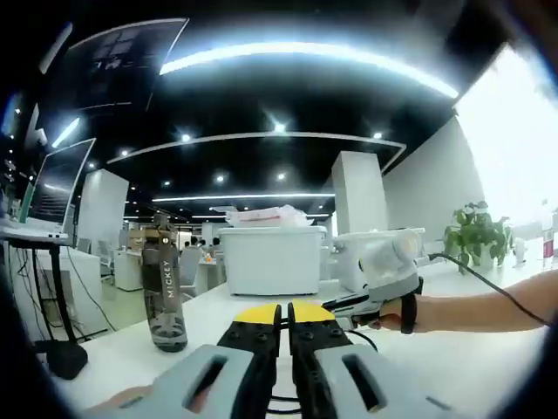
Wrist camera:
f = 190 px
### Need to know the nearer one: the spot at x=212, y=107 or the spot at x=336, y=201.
the spot at x=212, y=107

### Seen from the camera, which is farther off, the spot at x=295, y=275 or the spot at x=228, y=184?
the spot at x=228, y=184

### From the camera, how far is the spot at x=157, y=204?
about 4.94 metres

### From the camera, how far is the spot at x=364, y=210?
about 2.85 metres

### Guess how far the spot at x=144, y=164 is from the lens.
about 3.43 metres

